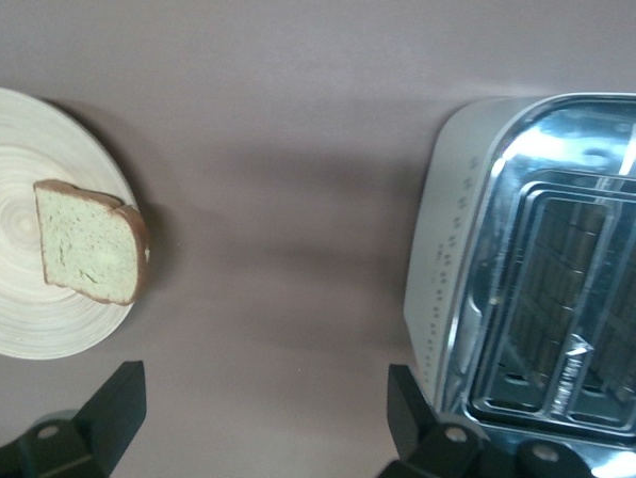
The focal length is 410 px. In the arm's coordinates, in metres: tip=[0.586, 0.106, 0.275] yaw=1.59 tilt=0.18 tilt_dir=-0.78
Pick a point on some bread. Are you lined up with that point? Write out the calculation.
Bread: at (92, 241)
Spot straight below the gripper: (319, 216)
Error right in the picture ≈ -0.228 m
Error up in the picture ≈ -0.019 m
Picture right, in the arm's axes = (cos(yaw), sin(yaw)) = (cos(1.59), sin(1.59)) = (-0.019, 1.000)
Picture up, in the arm's axes = (-sin(yaw), cos(yaw)) = (-1.000, -0.019)
Move = error right · picture right + error up · picture up = -0.228 · (-0.019, 1.000) + (-0.019) · (-1.000, -0.019) = (0.023, -0.228) m
Target = tip + move = (0.586, 0.106) + (0.023, -0.228) = (0.609, -0.122) m
Length of the move = √(0.023² + (-0.228)²) = 0.229 m
Lined up (within 0.02 m)? 0.229 ≥ 0.02, so no
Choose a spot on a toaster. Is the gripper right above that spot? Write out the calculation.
Toaster: at (455, 275)
Spot straight below the gripper: (319, 216)
Error right in the picture ≈ 0.097 m
Error up in the picture ≈ 0.002 m
Picture right, in the arm's axes = (cos(yaw), sin(yaw)) = (cos(1.59), sin(1.59)) = (-0.019, 1.000)
Picture up, in the arm's axes = (-sin(yaw), cos(yaw)) = (-1.000, -0.019)
Move = error right · picture right + error up · picture up = 0.097 · (-0.019, 1.000) + 0.002 · (-1.000, -0.019) = (-0.004, 0.097) m
Target = tip + move = (0.586, 0.106) + (-0.004, 0.097) = (0.582, 0.203) m
Length of the move = √((-0.004)² + 0.097²) = 0.097 m
Lined up (within 0.02 m)? 0.097 ≥ 0.02, so no
